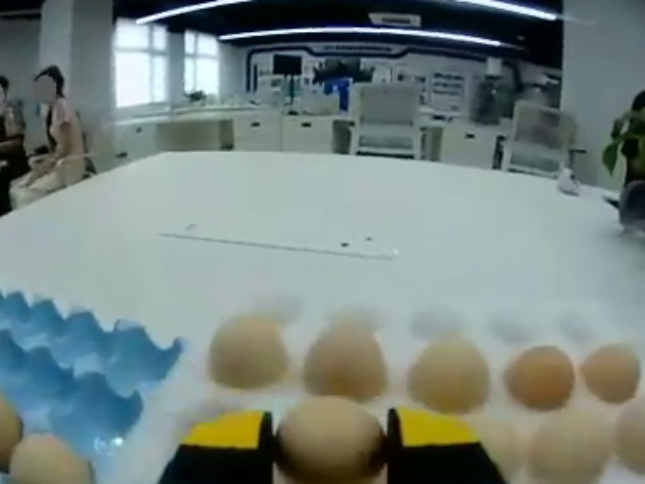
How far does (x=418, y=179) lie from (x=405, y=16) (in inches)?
232.50

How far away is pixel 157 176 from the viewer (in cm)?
73.4

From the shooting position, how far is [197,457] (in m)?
0.071

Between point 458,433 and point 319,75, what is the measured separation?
5.744m

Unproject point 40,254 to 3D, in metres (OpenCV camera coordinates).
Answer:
(-0.370, 0.016, 0.362)

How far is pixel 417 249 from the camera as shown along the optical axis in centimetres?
39.3

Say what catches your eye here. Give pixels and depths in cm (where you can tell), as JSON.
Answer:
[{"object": "white tabletop", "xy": [342, 207], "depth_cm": 52.7}, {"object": "white moulded tray", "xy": [478, 328]}, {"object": "blue scalloped egg tray", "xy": [72, 365], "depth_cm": 16.4}, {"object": "smooth tan egg", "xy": [328, 445], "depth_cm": 9.6}]

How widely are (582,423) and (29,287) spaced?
46.8 centimetres

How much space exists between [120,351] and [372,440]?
0.168m

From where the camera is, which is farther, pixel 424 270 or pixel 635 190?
pixel 635 190

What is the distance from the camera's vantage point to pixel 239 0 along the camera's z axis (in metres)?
4.095

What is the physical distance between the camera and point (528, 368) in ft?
0.494

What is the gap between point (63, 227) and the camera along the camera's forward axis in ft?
1.481

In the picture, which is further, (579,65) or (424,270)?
(579,65)

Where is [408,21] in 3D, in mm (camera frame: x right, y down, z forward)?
(1451, -3789, 5166)

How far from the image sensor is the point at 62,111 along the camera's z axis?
63.05 inches

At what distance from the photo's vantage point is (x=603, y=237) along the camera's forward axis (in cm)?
44.2

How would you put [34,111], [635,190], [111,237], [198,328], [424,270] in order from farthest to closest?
[34,111] > [635,190] > [111,237] > [424,270] > [198,328]
